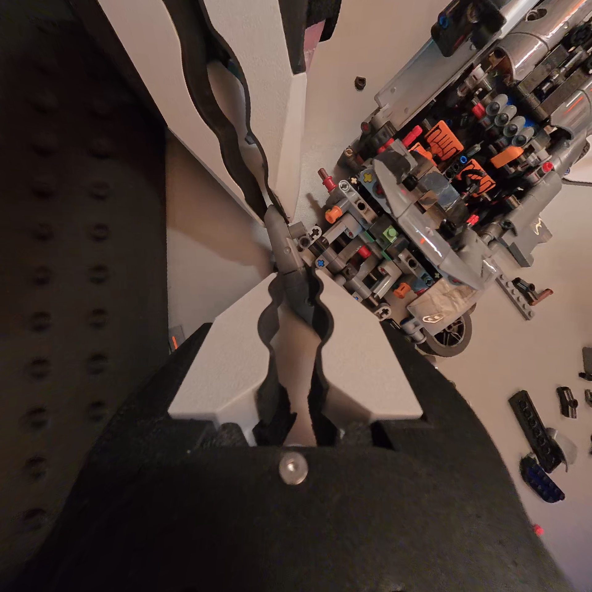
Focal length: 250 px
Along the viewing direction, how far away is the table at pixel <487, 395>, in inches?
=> 7.6
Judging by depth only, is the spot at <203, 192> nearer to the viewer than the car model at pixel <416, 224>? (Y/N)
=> N.
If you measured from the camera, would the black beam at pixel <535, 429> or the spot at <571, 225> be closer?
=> black beam at pixel <535, 429>
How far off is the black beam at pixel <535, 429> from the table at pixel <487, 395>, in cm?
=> 4.7
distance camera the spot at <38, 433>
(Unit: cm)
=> 11.2
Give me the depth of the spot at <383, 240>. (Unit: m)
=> 0.153
